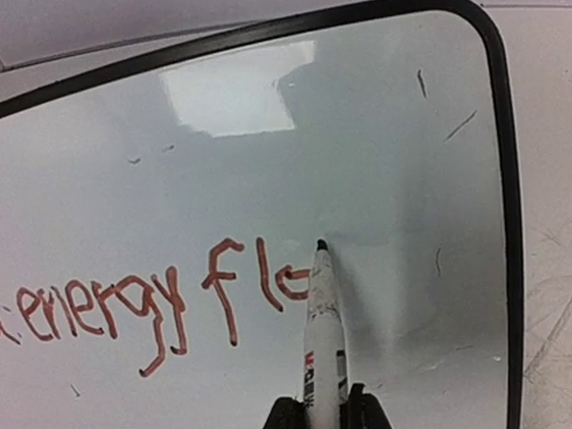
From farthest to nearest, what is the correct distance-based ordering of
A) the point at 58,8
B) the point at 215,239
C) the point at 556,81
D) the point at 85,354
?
the point at 58,8 → the point at 556,81 → the point at 85,354 → the point at 215,239

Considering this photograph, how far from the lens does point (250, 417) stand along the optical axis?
0.599 feet

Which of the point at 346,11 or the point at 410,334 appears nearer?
the point at 346,11

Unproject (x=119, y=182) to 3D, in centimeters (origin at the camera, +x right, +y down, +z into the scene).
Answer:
(-5.7, -1.0, 15.4)

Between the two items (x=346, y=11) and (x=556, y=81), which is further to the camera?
(x=556, y=81)

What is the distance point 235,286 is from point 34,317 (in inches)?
3.78

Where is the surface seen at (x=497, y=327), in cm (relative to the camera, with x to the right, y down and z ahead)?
(7.5, 4.1, 15.4)

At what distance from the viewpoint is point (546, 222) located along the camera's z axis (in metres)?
0.283

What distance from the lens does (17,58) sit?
782mm

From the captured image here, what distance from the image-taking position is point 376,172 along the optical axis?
0.141 meters

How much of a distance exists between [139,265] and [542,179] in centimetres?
27.8

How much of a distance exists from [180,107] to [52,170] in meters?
0.056

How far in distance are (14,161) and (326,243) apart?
11.9 centimetres

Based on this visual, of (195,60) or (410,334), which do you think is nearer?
(195,60)

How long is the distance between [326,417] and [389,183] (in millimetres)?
79

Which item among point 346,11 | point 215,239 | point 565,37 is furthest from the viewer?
point 565,37

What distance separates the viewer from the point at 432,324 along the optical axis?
0.156 metres

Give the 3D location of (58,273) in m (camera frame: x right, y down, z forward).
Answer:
(-0.090, 0.024, 0.172)

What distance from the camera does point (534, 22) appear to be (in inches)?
16.34

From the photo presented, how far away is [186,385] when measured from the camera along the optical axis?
0.595ft

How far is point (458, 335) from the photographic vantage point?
15.7 centimetres

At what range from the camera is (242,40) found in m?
0.132

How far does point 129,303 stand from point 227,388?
51 millimetres
